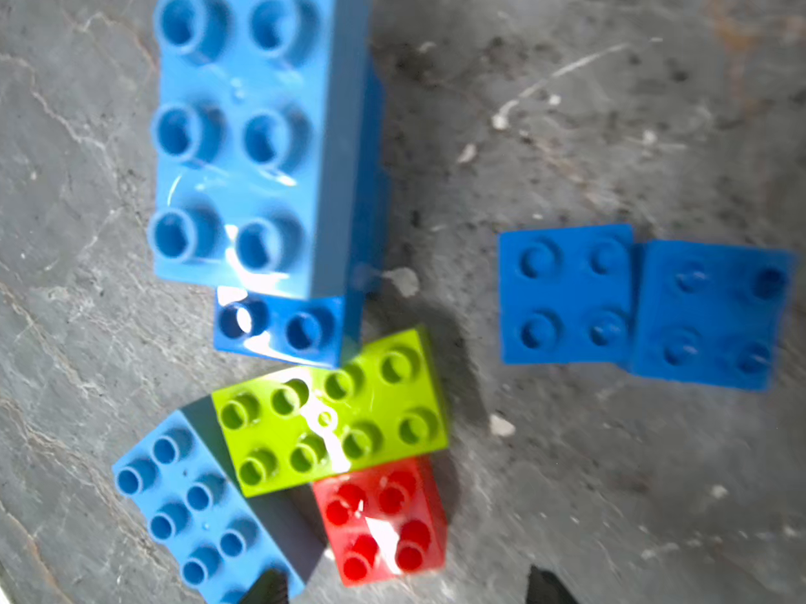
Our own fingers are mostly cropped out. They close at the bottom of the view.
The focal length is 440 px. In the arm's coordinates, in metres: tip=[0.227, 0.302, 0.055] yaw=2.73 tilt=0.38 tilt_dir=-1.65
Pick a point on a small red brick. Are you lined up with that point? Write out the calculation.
Small red brick: pixel (383, 523)
Where the gripper would land: (429, 525)
Gap right in the picture ≈ -0.013 m
Gap up in the picture ≈ 0.000 m
Picture right, in the arm's axes = (cos(yaw), sin(yaw)) = (cos(2.73), sin(2.73)) = (-0.916, 0.400)
Picture up, in the arm's axes = (-sin(yaw), cos(yaw)) = (-0.400, -0.916)
Move = gap right · picture right + gap up · picture up = -0.013 · (-0.916, 0.400) + 0.000 · (-0.400, -0.916) = (0.012, -0.005) m
Target = tip + move = (0.227, 0.302) + (0.012, -0.005) = (0.239, 0.297) m
Distance to move = √(0.012² + (-0.005)²) = 0.013 m
Lined up (within 0.02 m)? 0.013 < 0.02, so yes
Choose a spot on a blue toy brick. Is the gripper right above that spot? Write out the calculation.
Blue toy brick: pixel (285, 330)
Where the gripper would land: (429, 525)
Gap right in the picture ≈ -0.030 m
Gap up in the picture ≈ 0.054 m
Picture right, in the arm's axes = (cos(yaw), sin(yaw)) = (cos(2.73), sin(2.73)) = (-0.916, 0.400)
Picture up, in the arm's axes = (-sin(yaw), cos(yaw)) = (-0.400, -0.916)
Move = gap right · picture right + gap up · picture up = -0.030 · (-0.916, 0.400) + 0.054 · (-0.400, -0.916) = (0.006, -0.061) m
Target = tip + move = (0.227, 0.302) + (0.006, -0.061) = (0.233, 0.241) m
Distance to move = √(0.006² + (-0.061)²) = 0.061 m
Lined up (within 0.02 m)? 0.061 ≥ 0.02, so no
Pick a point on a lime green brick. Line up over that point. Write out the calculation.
Lime green brick: pixel (332, 410)
Where the gripper would land: (429, 525)
Gap right in the picture ≈ -0.027 m
Gap up in the picture ≈ 0.031 m
Picture right, in the arm's axes = (cos(yaw), sin(yaw)) = (cos(2.73), sin(2.73)) = (-0.916, 0.400)
Picture up, in the arm's axes = (-sin(yaw), cos(yaw)) = (-0.400, -0.916)
Move = gap right · picture right + gap up · picture up = -0.027 · (-0.916, 0.400) + 0.031 · (-0.400, -0.916) = (0.012, -0.039) m
Target = tip + move = (0.227, 0.302) + (0.012, -0.039) = (0.239, 0.263) m
Distance to move = √(0.012² + (-0.039)²) = 0.041 m
Lined up already (within 0.02 m)? 0.041 ≥ 0.02, so no
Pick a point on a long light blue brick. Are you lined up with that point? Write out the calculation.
Long light blue brick: pixel (251, 121)
Where the gripper would land: (429, 525)
Gap right in the picture ≈ -0.026 m
Gap up in the picture ≈ 0.087 m
Picture right, in the arm's axes = (cos(yaw), sin(yaw)) = (cos(2.73), sin(2.73)) = (-0.916, 0.400)
Picture up, in the arm's axes = (-sin(yaw), cos(yaw)) = (-0.400, -0.916)
Move = gap right · picture right + gap up · picture up = -0.026 · (-0.916, 0.400) + 0.087 · (-0.400, -0.916) = (-0.011, -0.090) m
Target = tip + move = (0.227, 0.302) + (-0.011, -0.090) = (0.216, 0.212) m
Distance to move = √((-0.011)² + (-0.090)²) = 0.091 m
Lined up (within 0.02 m)? 0.091 ≥ 0.02, so no
